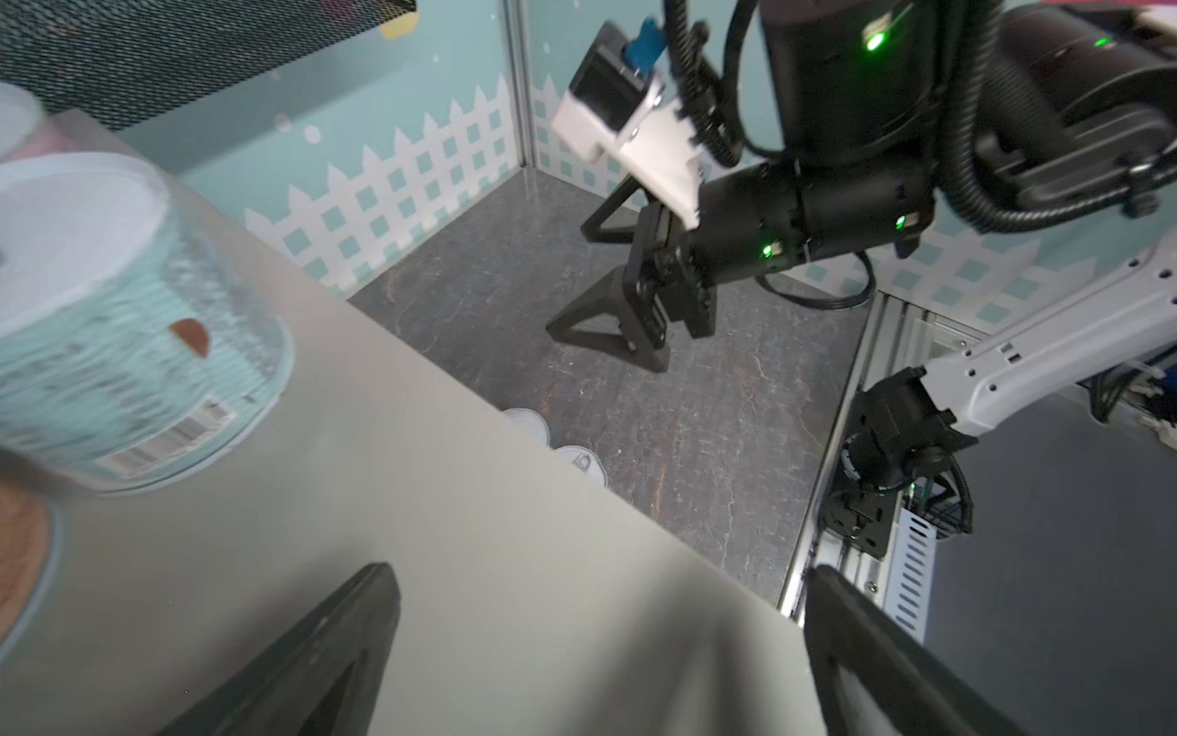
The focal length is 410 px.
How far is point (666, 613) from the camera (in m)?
0.113
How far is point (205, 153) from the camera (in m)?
0.470
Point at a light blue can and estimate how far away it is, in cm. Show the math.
Location: (149, 359)
Edge pixels: (146, 164), (146, 489)
Apparent span = 489 - 164 = 325 px
Real span ≈ 9.1 cm
Depth = focal length * real span / apparent span = 410 * 9.1 / 325 = 11.5 cm
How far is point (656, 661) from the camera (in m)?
0.106
